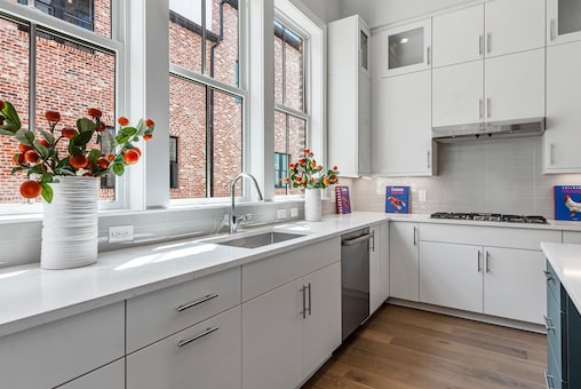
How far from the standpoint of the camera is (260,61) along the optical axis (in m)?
2.63

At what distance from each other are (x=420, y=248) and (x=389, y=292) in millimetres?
529

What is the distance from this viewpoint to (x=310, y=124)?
3.54m

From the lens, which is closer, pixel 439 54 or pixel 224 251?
pixel 224 251

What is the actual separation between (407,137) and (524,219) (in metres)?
1.23

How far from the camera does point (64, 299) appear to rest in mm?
865

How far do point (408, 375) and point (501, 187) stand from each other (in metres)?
2.09

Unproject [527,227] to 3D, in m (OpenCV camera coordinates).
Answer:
(1.84, 0.25, 2.70)

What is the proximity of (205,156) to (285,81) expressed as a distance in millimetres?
1333

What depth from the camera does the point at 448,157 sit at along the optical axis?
11.5 feet

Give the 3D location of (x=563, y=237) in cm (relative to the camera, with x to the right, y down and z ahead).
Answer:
(203, 32, 261)

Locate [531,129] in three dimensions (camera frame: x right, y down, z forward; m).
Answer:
(1.99, -0.54, 2.87)

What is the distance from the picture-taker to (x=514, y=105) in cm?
296

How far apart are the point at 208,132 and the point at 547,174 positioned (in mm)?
2928

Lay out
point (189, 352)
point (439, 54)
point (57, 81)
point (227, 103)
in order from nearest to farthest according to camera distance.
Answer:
point (189, 352) < point (57, 81) < point (227, 103) < point (439, 54)

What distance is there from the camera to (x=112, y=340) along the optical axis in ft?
3.10

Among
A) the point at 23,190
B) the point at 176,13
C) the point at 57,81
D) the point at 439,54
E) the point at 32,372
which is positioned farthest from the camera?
the point at 439,54

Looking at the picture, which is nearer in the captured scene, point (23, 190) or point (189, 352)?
point (23, 190)

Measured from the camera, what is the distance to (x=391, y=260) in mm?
3300

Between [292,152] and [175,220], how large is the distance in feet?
5.65

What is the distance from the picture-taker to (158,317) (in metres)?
1.08

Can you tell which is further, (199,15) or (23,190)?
(199,15)

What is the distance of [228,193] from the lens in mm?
2524
